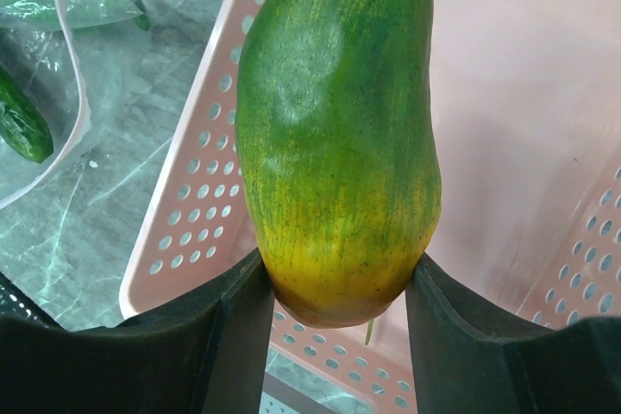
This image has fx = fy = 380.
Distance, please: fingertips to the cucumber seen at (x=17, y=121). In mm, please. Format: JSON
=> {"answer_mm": 284}
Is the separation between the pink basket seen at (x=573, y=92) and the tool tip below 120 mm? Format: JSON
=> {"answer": false}
